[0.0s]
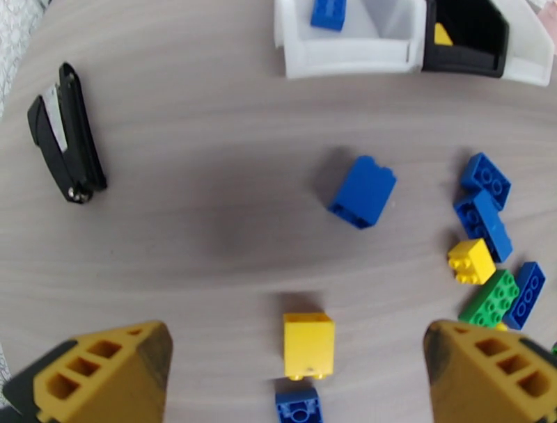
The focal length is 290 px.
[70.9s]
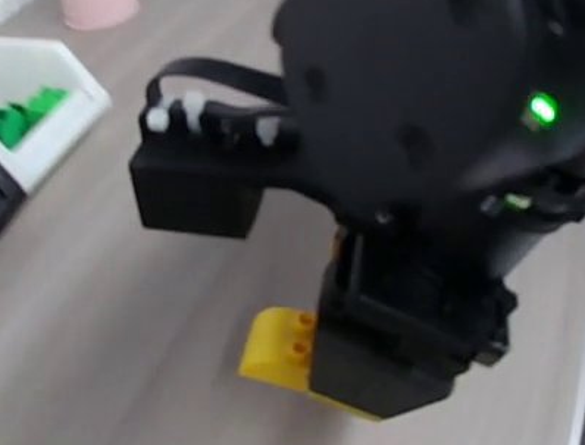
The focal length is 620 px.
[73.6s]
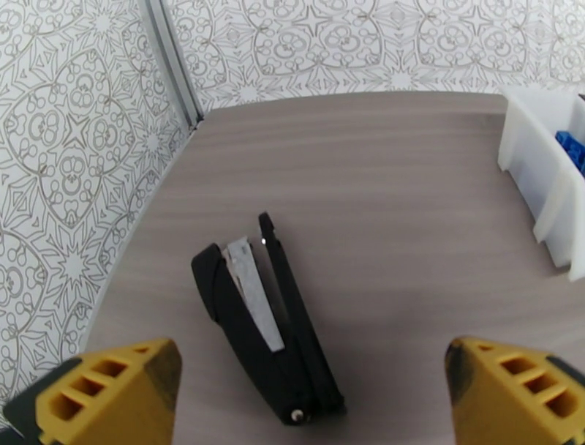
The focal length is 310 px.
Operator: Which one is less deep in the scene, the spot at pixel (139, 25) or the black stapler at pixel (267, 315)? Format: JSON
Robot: {"result": "black stapler at pixel (267, 315)"}
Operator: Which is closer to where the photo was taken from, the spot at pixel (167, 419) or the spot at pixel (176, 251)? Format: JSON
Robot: {"result": "spot at pixel (167, 419)"}
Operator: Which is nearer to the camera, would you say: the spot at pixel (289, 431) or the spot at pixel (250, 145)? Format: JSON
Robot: {"result": "spot at pixel (289, 431)"}
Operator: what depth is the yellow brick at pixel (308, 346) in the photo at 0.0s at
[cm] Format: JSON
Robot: {"result_cm": 17.0}
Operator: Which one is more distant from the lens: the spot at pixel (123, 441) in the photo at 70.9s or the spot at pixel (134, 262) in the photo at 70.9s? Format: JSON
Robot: {"result": "spot at pixel (134, 262) in the photo at 70.9s"}
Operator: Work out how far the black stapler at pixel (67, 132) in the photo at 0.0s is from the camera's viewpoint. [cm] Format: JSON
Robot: {"result_cm": 18.3}
